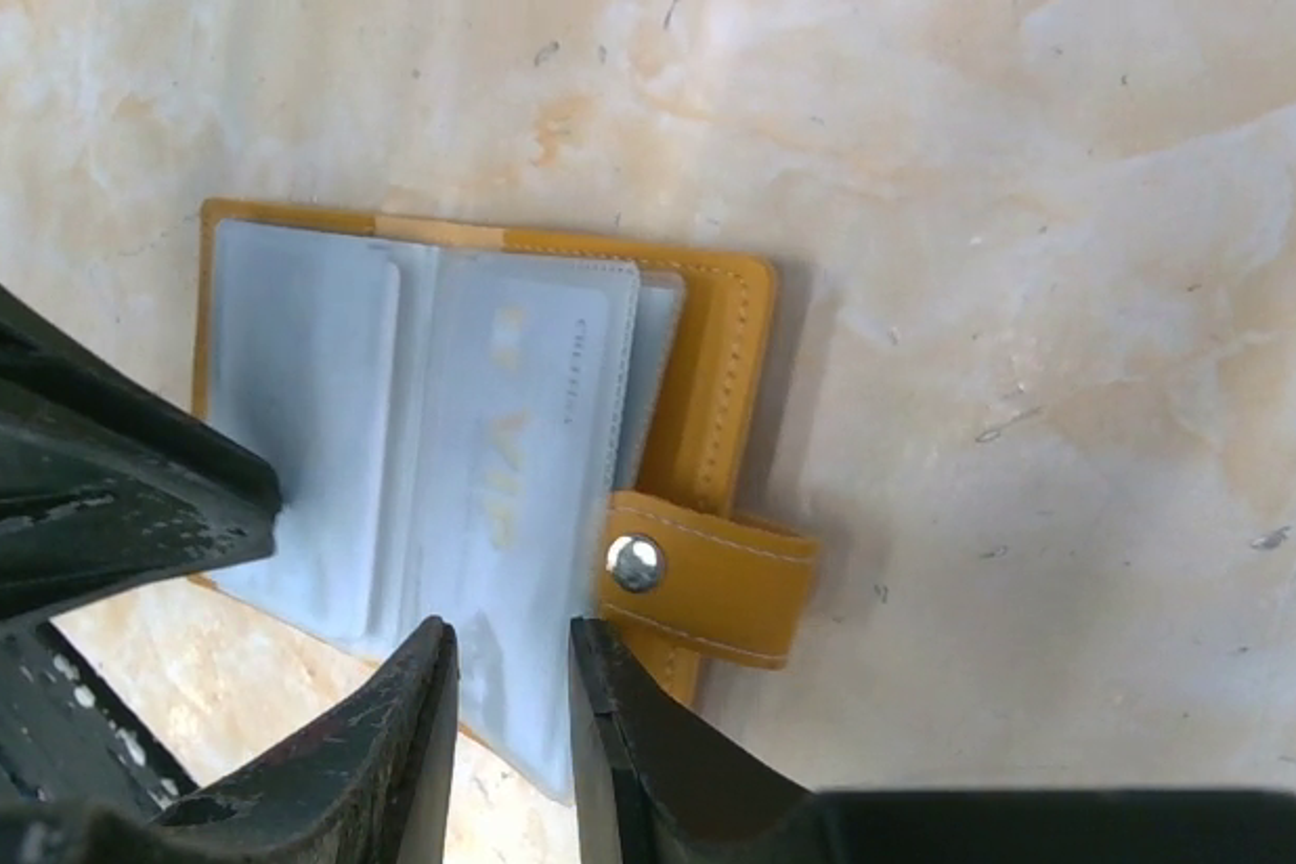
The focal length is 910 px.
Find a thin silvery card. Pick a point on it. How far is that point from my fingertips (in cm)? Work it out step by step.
Where the fingertips would meet: at (515, 635), depth ≈ 14.9 cm
Thin silvery card: at (529, 355), depth ≈ 16.3 cm
Ahead = object depth - fingertip depth = 16.3 - 14.9 = 1.4 cm
Right of the fingertips ≈ 0.2 cm
Down from the fingertips ≈ -4.8 cm
Total distance = sqrt(ahead^2 + right^2 + down^2) = sqrt(1.4^2 + 0.2^2 + (-4.8)^2) = 5.0 cm
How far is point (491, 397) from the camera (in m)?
0.170
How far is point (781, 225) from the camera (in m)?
0.150
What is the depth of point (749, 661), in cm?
14.4
